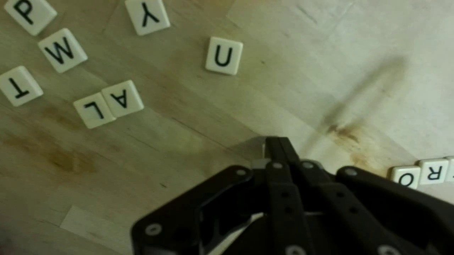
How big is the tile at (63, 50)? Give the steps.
Real size ≈ 2.0 cm
Opposite edges: (49, 60), (77, 41)
Apparent size = √((77 - 49)² + (60 - 41)²) = 34 px
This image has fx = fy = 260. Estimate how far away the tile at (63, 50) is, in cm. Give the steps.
Distance from the camera = focal length · real size / apparent size = 260 · 2.0 / 34 = 15.3 cm
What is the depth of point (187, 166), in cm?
17.9
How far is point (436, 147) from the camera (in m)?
0.181
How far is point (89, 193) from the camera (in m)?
0.183
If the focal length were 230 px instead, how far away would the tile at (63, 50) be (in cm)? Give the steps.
Distance from the camera = focal length · real size / apparent size = 230 · 2.0 / 34 = 13.5 cm
